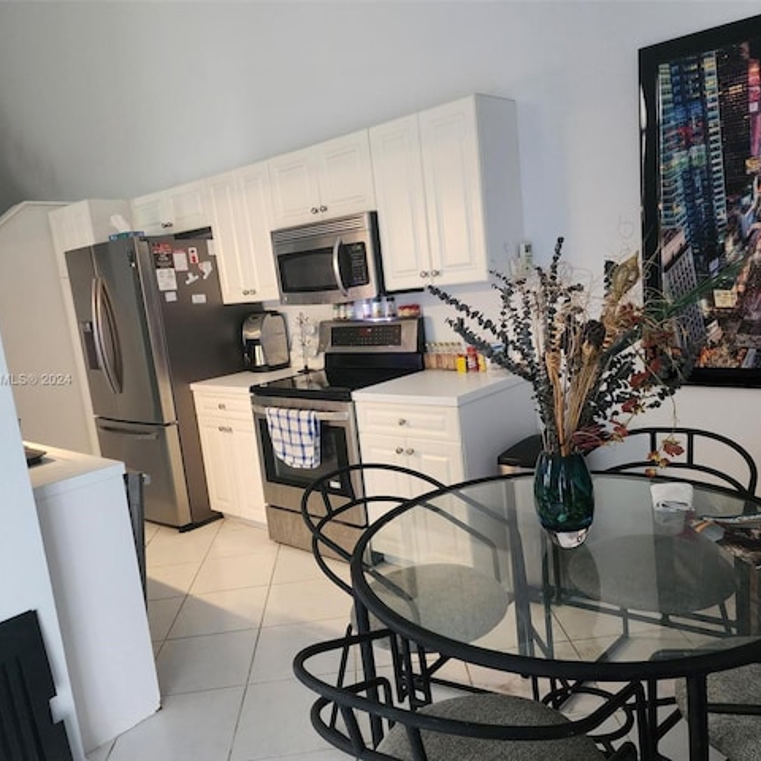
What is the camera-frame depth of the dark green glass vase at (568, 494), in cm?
161.6
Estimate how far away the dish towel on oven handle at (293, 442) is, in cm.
347.7
